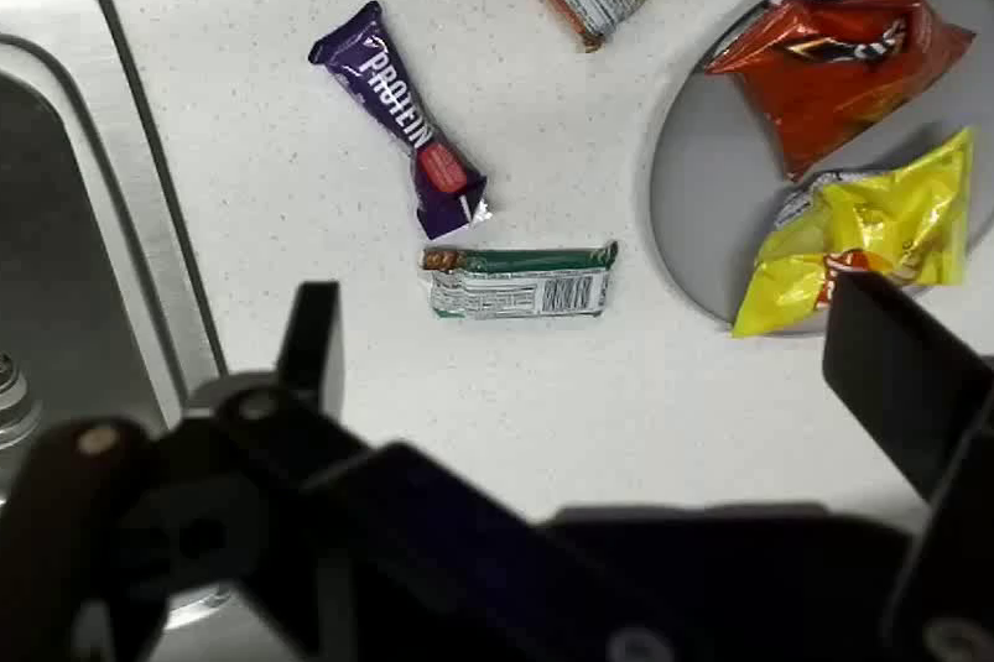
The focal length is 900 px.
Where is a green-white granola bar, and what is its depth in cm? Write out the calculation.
Pixel: (526, 283)
Opposite edges: (430, 285), (610, 278)
Apparent size = sqrt((610 - 430)^2 + (285 - 278)^2) = 180 px
True size: about 11.6 cm
Depth = focal length * true size / apparent size = 900 * 11.6 / 180 = 58.0 cm
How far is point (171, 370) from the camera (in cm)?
59.0
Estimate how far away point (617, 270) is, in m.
0.609
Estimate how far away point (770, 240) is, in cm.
57.9
